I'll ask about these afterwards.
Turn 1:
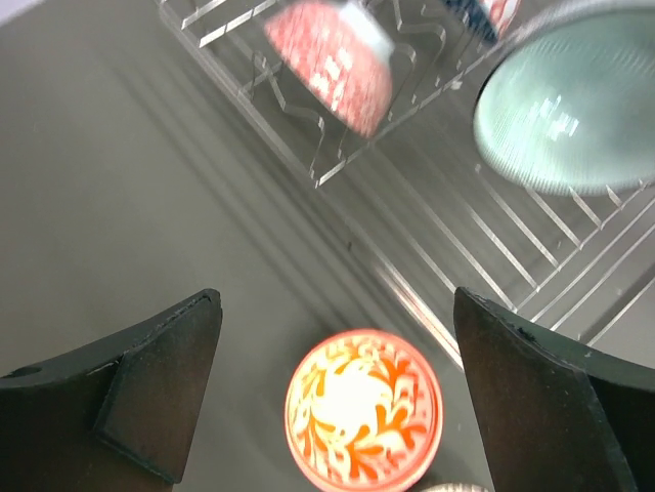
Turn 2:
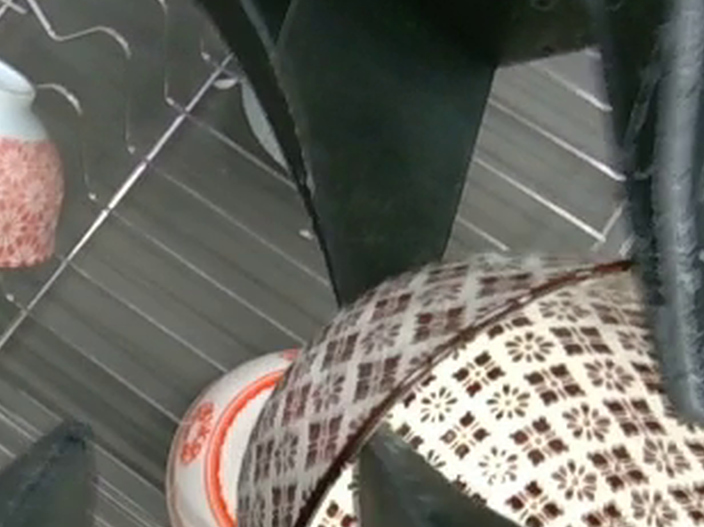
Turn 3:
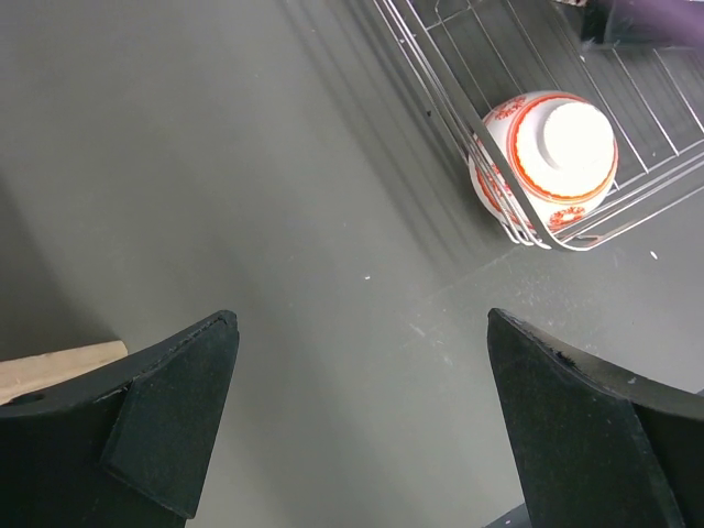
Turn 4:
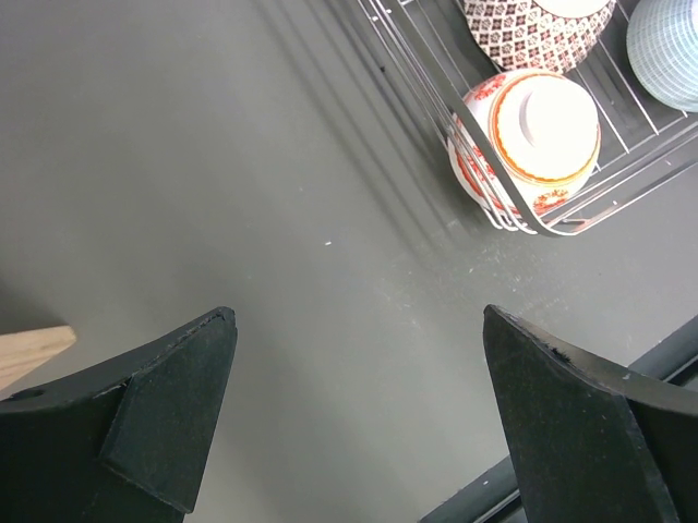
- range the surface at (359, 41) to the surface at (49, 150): 27 centimetres
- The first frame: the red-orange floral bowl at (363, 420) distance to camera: 32 centimetres
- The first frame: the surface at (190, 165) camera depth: 36 centimetres
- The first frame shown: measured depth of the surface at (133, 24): 39 centimetres
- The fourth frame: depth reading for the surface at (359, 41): 36 centimetres
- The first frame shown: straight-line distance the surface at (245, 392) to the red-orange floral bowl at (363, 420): 10 centimetres
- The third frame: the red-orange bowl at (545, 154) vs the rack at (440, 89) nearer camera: The red-orange bowl
